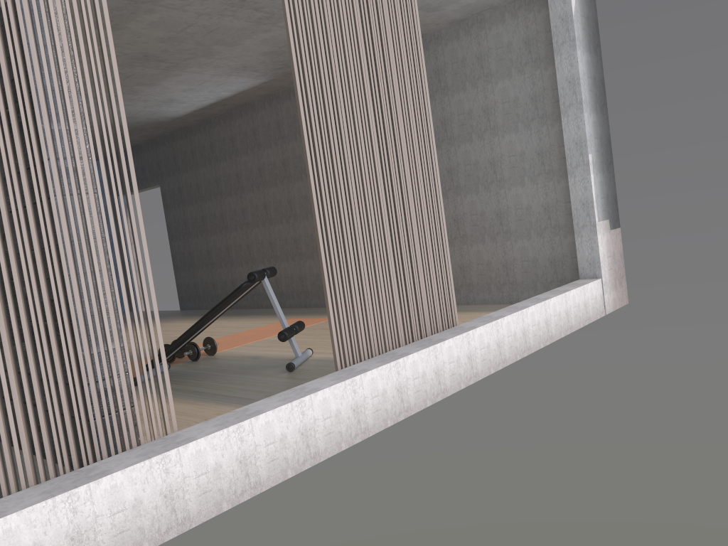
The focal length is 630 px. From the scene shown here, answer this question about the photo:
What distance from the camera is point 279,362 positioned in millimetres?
4934

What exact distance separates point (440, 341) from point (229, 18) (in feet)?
10.7

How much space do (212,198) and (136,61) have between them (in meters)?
3.47

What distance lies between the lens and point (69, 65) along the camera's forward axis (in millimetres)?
2299

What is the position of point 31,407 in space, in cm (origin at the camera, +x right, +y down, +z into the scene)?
(-114, 46, 216)

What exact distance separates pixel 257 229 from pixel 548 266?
4.25 meters

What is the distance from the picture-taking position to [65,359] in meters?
2.24

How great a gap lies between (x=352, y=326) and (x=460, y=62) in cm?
380

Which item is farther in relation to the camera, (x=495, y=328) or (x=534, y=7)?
(x=534, y=7)

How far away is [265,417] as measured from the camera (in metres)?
2.61

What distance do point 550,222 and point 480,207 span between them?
74cm

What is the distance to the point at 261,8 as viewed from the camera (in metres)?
4.96

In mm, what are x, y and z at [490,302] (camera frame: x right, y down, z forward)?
(1274, 296, 6327)

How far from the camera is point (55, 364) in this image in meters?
2.21

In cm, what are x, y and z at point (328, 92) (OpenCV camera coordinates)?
(-19, -94, 327)

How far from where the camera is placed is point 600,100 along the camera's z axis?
5.36 meters

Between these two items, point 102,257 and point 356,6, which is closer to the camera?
point 102,257

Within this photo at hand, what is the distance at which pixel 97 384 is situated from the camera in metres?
2.83

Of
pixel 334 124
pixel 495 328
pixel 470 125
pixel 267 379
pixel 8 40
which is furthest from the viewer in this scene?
pixel 470 125

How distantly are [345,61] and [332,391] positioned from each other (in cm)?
176

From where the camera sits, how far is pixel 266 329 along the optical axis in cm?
678

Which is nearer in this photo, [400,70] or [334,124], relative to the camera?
[334,124]

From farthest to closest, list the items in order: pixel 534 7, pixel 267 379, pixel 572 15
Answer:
pixel 534 7 → pixel 572 15 → pixel 267 379
